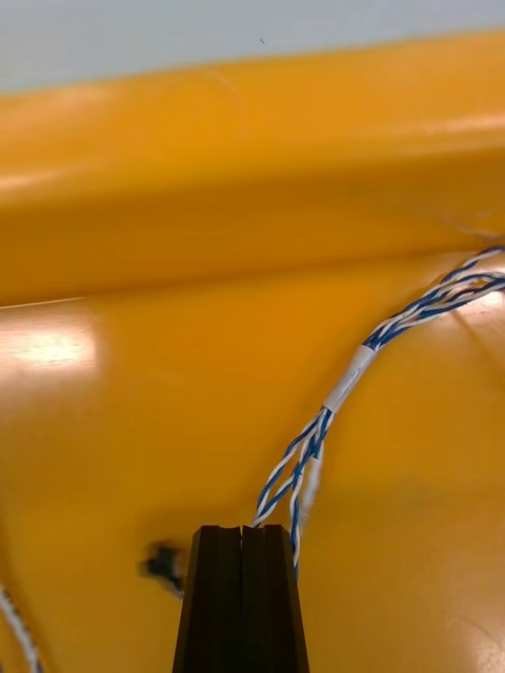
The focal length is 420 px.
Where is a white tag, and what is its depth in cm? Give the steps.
Pixel: (362, 359)
Endpoints: (329, 408), (368, 348)
Apparent size = √((368 − 329)² + (408 − 348)²) = 72 px
Real size ≈ 2.0 cm
Depth = focal length × real size / apparent size = 420 × 2.0 / 72 = 11.7 cm
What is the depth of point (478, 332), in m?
0.117
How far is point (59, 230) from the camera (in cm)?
6.7
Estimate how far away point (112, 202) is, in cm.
5.9
